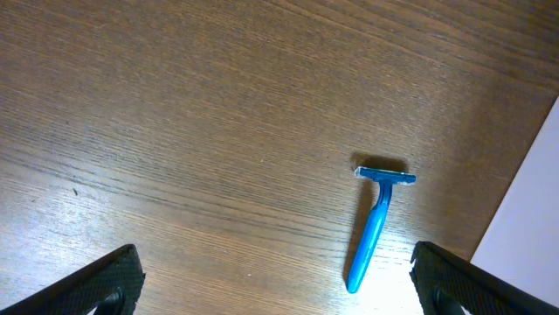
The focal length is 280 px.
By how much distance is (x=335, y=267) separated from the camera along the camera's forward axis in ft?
0.795

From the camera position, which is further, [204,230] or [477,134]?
[204,230]

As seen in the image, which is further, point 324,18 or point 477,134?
point 477,134

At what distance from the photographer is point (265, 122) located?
204 mm

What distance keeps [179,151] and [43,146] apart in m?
0.105

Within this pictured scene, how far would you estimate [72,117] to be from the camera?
20.5 cm

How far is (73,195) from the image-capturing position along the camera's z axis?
0.226m

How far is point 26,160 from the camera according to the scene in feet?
0.711

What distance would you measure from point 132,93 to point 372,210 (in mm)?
193

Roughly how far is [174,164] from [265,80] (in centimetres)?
9.4

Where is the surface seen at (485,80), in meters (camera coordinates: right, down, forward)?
(0.139, -0.053, 0.191)

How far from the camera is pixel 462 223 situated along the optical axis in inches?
8.90

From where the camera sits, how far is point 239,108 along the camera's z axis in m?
0.201

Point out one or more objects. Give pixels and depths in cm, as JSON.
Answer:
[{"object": "blue razor", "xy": [376, 222], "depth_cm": 21.1}]

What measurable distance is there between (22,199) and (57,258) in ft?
0.192

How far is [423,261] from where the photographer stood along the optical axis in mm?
89

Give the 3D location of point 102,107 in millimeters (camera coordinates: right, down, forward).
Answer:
(-128, -37, 202)

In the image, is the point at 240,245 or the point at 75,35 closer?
the point at 75,35
